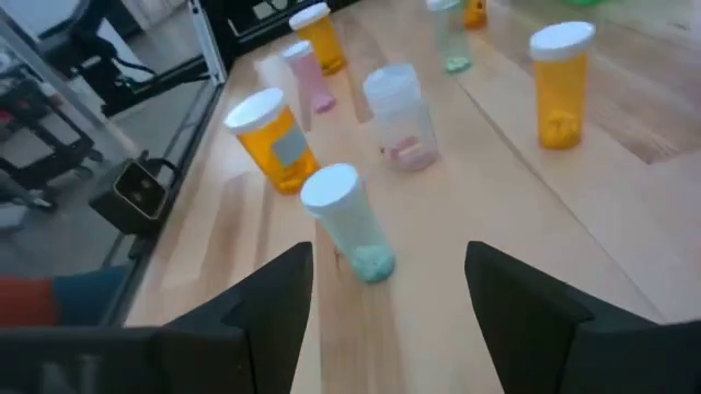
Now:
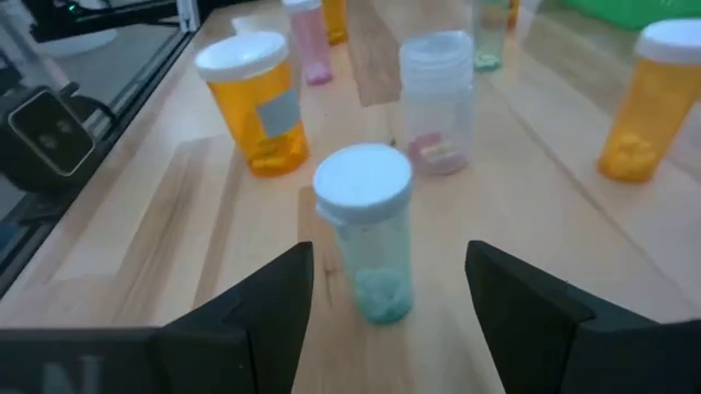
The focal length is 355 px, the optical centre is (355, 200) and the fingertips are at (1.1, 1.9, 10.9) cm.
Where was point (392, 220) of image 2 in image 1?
[352, 209]
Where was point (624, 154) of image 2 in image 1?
[554, 128]
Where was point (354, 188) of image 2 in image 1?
[322, 194]
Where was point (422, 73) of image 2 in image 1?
[382, 99]
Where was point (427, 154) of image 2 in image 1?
[404, 156]
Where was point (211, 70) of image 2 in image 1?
[236, 127]
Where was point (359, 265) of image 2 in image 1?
[351, 245]
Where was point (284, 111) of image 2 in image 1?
[293, 144]
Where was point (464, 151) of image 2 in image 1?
[433, 148]
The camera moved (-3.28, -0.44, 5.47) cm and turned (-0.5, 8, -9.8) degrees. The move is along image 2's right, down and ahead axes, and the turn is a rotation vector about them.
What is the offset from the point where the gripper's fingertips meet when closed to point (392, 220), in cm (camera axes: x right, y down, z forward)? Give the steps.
In image 1: (352, 209)
Lens distortion: small
Without the rotation = (352, 209) rotated by (0.5, -8, 9.8) degrees = (301, 201)
Parallax in x = 301 - 392 = -91 px
Pixels from centre = 301 - 355 = -54 px
Depth = (focal length × move right - pixels from centre × move ahead) / parallax = (355 × (-3.28) - (-54) × 5.47) / (-91) = (-1164.4 - (-295.38)) / (-91) = -869.02 / (-91) = 9.5 cm
Right of the camera = (x - centre x) × depth / focal length = (392 - 355) × 9.5 / 355 = 1.0 cm
Down from the camera = (y - centre y) × depth / focal length = (220 - 200) × 9.5 / 355 = 0.5 cm
Offset = (right, down, depth) - fingertips = (1.0, 0.5, 9.5) - (1.1, 1.9, 10.9) = (-0.1, -1.4, -1.4) cm
Between the fingers? maybe
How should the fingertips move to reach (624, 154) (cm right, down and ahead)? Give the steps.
In image 1: (554, 128)
Lens distortion: small
Without the rotation = (554, 128) rotated by (0.5, -8, 9.8) degrees = (502, 158)
Parallax in x = 502 - 624 = -122 px
Pixels from centre = 502 - 355 = 147 px
Depth = (focal length × move right - pixels from centre × move ahead) / parallax = (355 × (-3.28) - 147 × 5.47) / (-122) = (-1164.4 - 804.09) / (-122) = -1968.49 / (-122) = 16.1 cm
Right of the camera ≈ 12.4 cm
Down from the camera ≈ -2.1 cm
Offset = (right, down, depth) - fingertips = (12.4, -2.1, 16.1) - (1.1, 1.9, 10.9) = (11.3, -4.0, 5.2) cm
Between the fingers? no
